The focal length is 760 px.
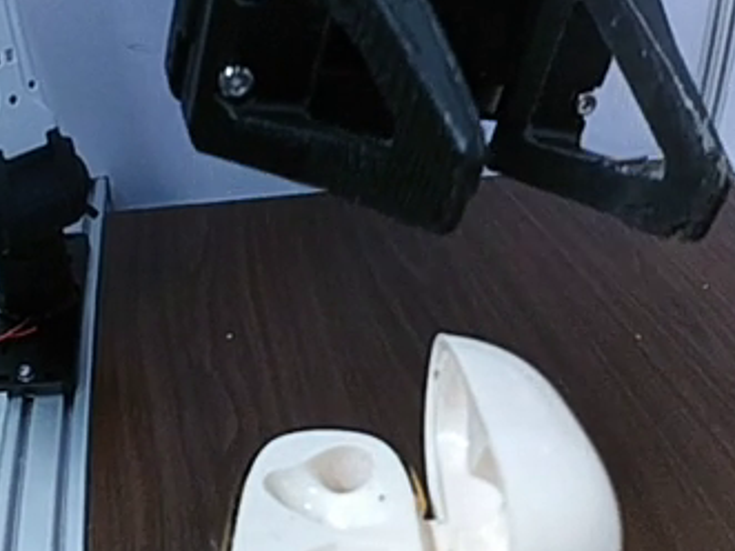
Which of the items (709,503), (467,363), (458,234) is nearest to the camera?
(467,363)

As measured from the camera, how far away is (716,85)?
2.802 feet

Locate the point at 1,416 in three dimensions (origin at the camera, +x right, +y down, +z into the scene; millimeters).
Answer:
(-244, 101, 463)

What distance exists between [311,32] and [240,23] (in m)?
0.014

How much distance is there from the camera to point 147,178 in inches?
29.69

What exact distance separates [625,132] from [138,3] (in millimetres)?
527

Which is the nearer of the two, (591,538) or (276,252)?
(591,538)

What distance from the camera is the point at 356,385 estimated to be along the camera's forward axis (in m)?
0.521

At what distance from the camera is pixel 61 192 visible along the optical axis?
1.593 ft

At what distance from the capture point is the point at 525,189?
0.761 metres

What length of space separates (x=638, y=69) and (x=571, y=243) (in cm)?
56.5

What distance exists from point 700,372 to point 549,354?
0.395 ft

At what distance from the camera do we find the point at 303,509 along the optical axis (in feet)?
0.300

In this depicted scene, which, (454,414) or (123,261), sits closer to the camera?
(454,414)

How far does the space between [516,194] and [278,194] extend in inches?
9.45

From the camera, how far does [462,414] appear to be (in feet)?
0.294

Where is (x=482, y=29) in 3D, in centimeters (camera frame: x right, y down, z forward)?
(2.8, -5.7, 16.8)

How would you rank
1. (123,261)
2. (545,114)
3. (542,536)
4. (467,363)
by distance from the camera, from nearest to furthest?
1. (542,536)
2. (467,363)
3. (545,114)
4. (123,261)

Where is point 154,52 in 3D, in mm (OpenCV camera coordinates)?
(-205, -214, 684)

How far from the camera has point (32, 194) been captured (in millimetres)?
468

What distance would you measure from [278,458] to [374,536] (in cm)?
1.8

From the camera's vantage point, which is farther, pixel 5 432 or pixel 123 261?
pixel 123 261

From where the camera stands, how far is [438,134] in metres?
0.102
